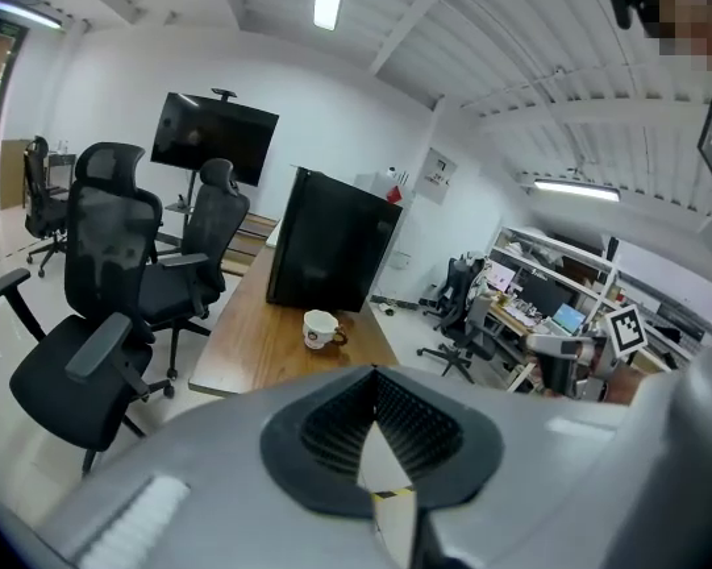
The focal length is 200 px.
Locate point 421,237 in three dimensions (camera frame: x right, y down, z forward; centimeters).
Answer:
(87.2, -61.7, 250.2)

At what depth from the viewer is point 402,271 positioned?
8.684ft

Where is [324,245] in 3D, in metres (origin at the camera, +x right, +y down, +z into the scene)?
(-0.108, -0.131, 0.660)

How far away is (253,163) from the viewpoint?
1.558m

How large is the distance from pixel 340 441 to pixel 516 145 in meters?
3.621

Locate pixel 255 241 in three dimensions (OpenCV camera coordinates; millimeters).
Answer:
(-1136, -471, 2102)

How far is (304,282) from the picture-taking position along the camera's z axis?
70.7 centimetres

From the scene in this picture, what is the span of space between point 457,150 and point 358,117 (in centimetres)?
133.8

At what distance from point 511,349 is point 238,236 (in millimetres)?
3875

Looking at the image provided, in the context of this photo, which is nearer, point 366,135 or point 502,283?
point 366,135

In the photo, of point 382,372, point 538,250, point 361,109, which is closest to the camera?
point 382,372

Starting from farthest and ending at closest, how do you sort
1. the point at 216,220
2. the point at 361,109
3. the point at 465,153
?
the point at 465,153
the point at 361,109
the point at 216,220

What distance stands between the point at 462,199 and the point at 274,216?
247.7 centimetres

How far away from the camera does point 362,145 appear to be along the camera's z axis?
1.941 m

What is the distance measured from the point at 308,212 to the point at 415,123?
2.364 meters

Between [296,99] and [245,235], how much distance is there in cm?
158.8

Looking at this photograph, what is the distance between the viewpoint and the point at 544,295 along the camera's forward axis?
6.192 ft

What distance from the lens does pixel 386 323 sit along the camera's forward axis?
2.360m

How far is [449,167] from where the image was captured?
2.141 m

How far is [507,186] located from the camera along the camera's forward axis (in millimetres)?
2579

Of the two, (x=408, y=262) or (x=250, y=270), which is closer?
(x=250, y=270)

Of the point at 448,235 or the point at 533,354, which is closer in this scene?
the point at 533,354

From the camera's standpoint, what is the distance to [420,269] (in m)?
2.727
